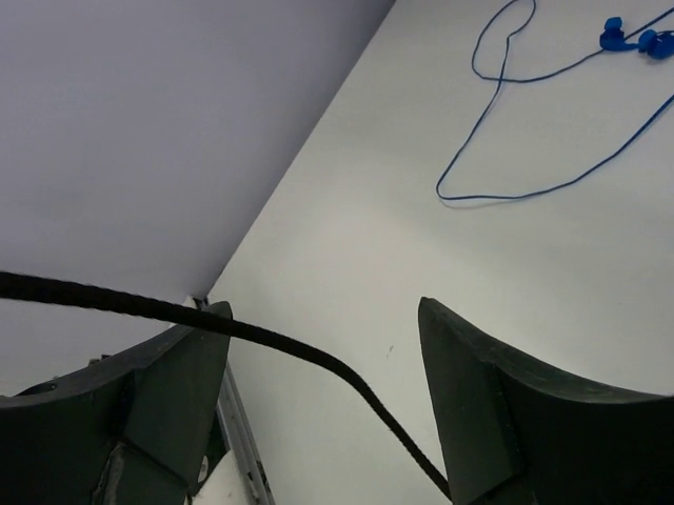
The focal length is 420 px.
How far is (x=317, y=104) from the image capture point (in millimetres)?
754

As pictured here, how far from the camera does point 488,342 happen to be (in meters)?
0.10

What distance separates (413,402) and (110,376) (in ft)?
0.91

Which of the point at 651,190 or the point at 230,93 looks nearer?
the point at 651,190

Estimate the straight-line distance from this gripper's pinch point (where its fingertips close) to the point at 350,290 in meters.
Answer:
0.29

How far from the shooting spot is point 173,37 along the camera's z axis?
0.63m

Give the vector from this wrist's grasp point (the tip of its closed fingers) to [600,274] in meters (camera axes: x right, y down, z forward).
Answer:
(0.170, -0.008, 0.110)

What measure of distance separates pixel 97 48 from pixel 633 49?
2.152ft

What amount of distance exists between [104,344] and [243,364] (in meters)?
0.38

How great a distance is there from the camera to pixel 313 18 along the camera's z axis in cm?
69.8

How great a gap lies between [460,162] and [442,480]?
275mm

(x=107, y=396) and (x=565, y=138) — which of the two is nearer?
(x=107, y=396)

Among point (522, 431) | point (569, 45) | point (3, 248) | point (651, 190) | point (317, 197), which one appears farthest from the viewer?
point (3, 248)

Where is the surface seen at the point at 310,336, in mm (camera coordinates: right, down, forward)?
(-32, 89, 460)

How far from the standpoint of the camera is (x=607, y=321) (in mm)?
245

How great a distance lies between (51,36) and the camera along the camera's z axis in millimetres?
570

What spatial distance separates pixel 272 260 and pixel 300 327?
0.16 m

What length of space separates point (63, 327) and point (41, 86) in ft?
1.30

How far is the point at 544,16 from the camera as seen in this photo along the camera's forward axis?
1.308ft

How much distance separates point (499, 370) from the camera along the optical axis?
84 mm

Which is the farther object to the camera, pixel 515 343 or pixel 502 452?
pixel 515 343

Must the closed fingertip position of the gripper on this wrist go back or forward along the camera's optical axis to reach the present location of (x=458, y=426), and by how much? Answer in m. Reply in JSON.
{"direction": "back", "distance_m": 0.048}

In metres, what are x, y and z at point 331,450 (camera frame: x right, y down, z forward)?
(-0.007, 0.172, 0.365)

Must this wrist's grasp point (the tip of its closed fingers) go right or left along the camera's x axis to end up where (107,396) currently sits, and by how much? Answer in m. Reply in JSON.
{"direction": "left", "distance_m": 0.035}

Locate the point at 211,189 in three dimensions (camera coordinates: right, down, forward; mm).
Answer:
(-226, -116, 735)

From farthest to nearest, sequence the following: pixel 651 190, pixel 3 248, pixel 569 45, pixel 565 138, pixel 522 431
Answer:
pixel 3 248
pixel 569 45
pixel 565 138
pixel 651 190
pixel 522 431

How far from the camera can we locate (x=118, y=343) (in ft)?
2.54
